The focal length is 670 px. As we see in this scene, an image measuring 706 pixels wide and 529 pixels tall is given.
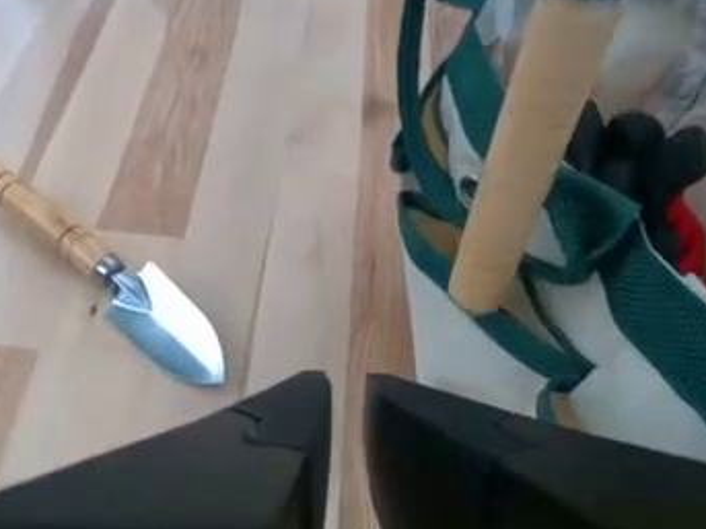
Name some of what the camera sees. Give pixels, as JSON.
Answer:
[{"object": "upright wooden handle", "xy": [525, 151]}]

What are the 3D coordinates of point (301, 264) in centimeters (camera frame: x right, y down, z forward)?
(-2.6, 0.0, 33.7)

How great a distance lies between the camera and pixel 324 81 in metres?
0.430

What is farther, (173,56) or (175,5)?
(175,5)

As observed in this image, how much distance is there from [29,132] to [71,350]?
0.153 m

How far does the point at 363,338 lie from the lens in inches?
12.37

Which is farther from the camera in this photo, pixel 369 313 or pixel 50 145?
pixel 50 145

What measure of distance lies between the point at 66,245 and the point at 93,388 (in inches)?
2.85

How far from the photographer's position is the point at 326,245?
0.346 meters

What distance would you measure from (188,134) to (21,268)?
4.89 inches

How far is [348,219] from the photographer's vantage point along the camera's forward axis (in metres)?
0.359

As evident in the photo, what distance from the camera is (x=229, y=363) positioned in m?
0.298

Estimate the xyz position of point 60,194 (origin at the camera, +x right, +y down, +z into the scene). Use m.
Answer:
(-0.157, -0.038, 0.346)

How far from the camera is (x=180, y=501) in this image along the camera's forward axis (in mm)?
42

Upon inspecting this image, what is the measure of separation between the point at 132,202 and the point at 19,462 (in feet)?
0.482

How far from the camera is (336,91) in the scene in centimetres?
42.4

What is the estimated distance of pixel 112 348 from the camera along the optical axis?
29.4 centimetres

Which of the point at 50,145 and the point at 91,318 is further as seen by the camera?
the point at 50,145
